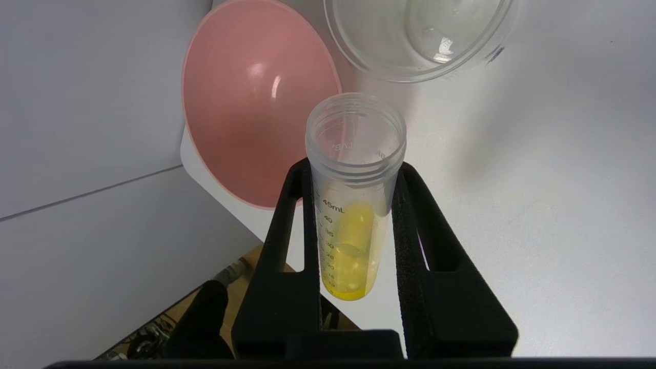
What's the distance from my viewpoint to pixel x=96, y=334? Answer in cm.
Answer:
52.8 centimetres.
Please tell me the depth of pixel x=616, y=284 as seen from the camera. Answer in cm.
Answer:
22.4 centimetres.
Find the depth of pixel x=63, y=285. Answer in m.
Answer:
0.392 metres.
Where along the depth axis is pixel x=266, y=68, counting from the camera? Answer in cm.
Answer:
28.9 centimetres.
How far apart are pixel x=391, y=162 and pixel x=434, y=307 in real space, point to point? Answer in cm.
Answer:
4.9 centimetres.
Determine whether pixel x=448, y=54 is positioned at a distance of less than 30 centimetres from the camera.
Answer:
Yes.
